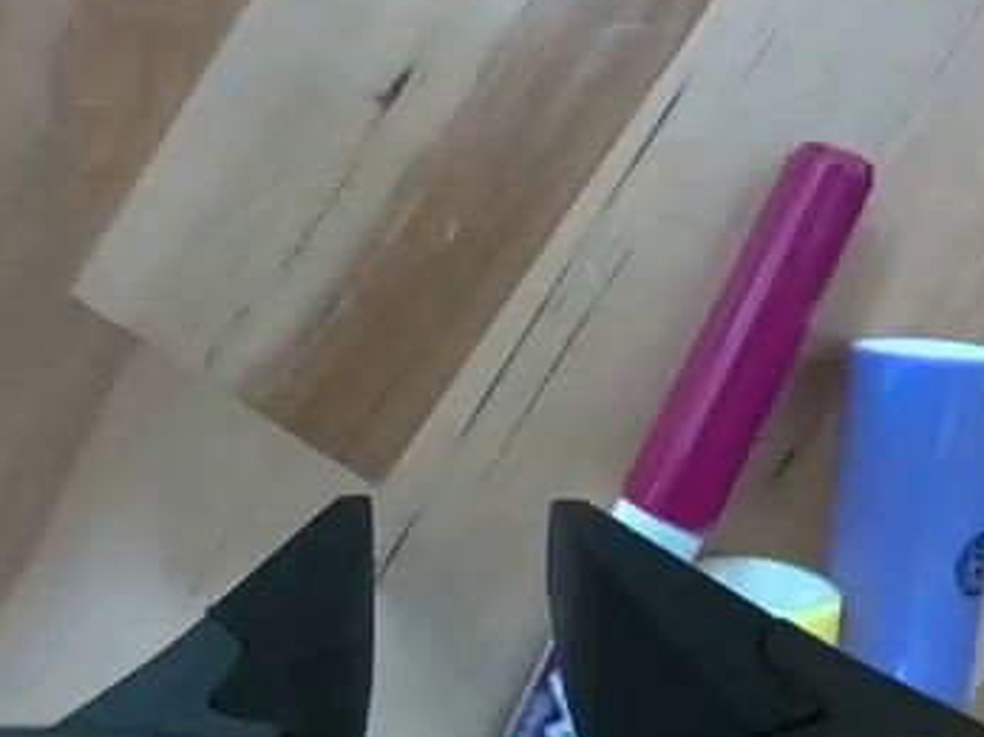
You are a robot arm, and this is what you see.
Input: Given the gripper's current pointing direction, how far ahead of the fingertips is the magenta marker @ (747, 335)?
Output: About 0.007 meters.
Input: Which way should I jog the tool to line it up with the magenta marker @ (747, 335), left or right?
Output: Right.
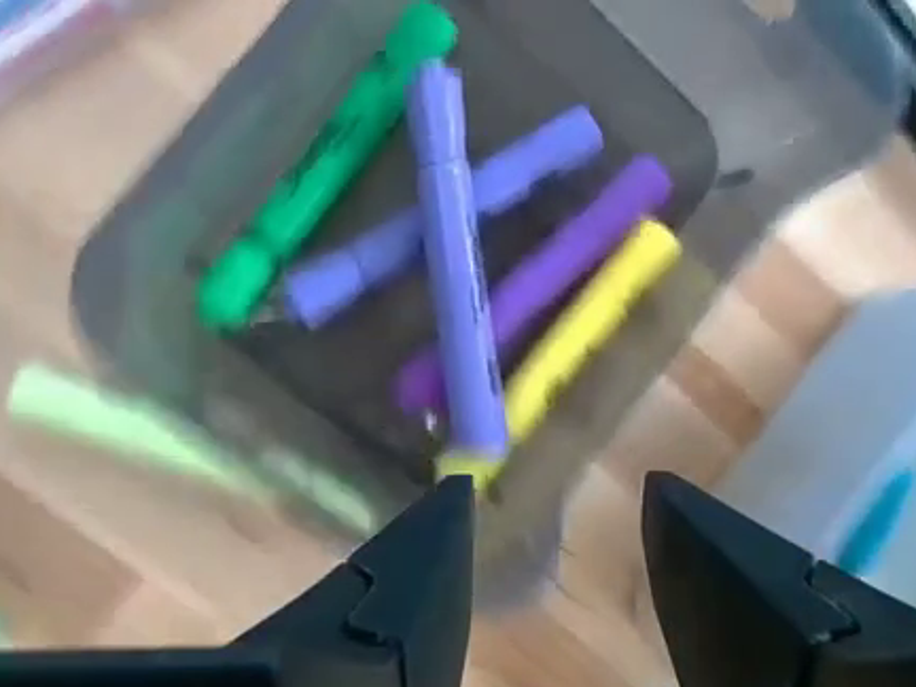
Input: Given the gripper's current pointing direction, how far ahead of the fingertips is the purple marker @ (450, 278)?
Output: About 0.108 meters.
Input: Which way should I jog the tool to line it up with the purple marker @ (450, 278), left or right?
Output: Left.
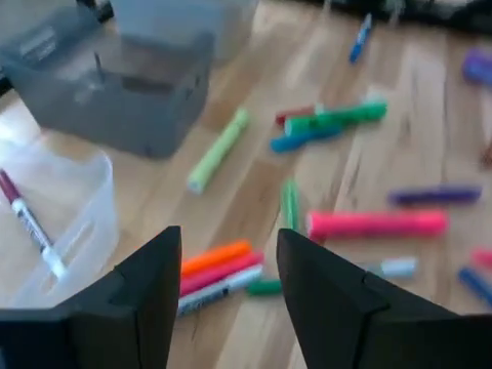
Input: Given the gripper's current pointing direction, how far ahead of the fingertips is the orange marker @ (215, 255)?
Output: About 0.133 meters.
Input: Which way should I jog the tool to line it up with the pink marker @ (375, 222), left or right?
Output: Right.
